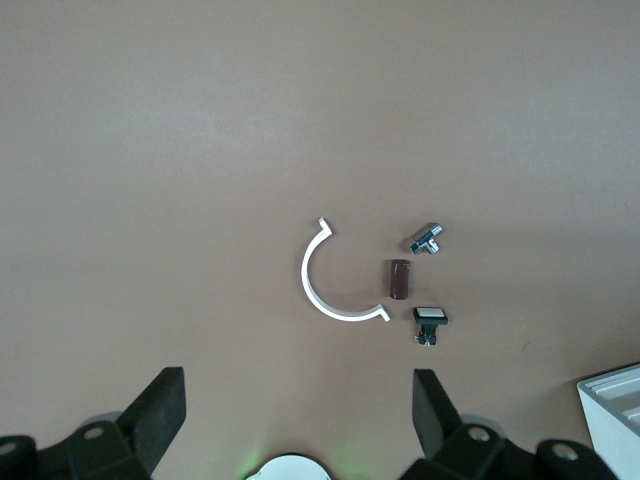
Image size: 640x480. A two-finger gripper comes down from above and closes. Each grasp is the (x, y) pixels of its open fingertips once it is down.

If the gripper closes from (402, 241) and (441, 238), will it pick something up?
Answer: Yes

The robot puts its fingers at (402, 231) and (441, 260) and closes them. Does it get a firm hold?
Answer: Yes

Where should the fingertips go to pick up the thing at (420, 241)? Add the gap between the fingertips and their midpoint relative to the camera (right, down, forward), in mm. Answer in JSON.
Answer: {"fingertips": [[416, 227], [438, 254]], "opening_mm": 58, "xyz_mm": [169, -5, 626]}

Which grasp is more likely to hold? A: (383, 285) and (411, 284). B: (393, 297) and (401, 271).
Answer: A

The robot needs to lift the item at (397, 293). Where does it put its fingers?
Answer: [[383, 277], [412, 278]]

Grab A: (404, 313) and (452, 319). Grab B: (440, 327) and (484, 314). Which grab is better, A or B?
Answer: A

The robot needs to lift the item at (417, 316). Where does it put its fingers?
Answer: [[407, 325], [452, 318]]

